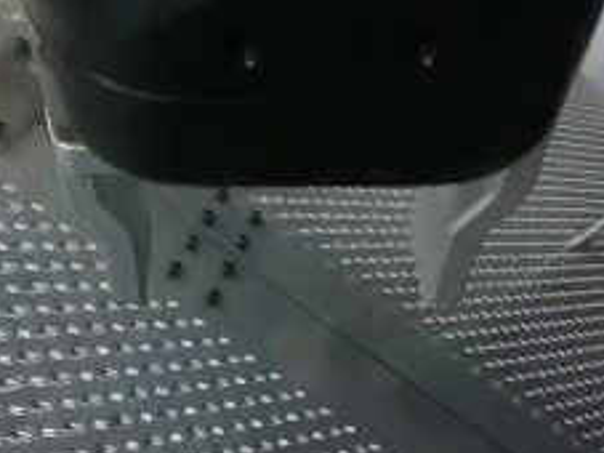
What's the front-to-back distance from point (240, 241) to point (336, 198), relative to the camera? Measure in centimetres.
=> 9.9
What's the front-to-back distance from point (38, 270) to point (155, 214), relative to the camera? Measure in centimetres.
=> 8.0
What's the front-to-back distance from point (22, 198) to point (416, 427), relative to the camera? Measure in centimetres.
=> 7.8
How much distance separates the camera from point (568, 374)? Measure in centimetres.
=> 68.9
